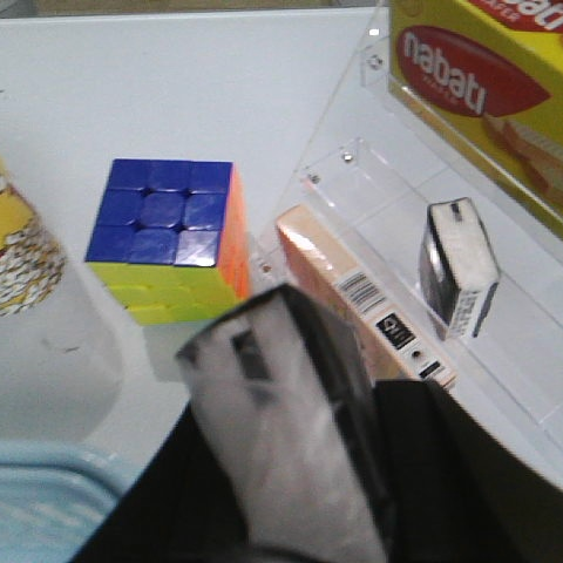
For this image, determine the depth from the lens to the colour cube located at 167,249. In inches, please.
15.0 in
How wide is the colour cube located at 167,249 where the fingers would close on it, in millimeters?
107 mm
